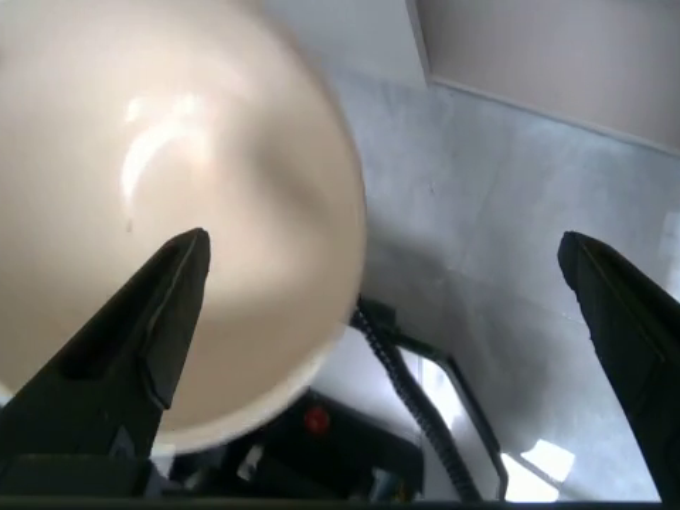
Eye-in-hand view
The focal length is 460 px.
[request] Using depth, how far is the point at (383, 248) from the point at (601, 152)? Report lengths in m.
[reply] Around 0.342m.
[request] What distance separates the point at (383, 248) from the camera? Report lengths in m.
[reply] Around 0.739m.
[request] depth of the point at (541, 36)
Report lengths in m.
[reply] Around 0.551m.
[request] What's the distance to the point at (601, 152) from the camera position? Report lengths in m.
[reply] Around 0.639m.
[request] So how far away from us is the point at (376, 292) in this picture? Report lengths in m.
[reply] Around 0.746m.
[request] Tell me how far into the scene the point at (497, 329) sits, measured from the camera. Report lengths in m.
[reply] Around 0.688m.
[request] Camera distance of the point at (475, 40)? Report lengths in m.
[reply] Around 0.574m.
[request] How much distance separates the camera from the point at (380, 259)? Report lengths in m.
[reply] Around 0.741m.
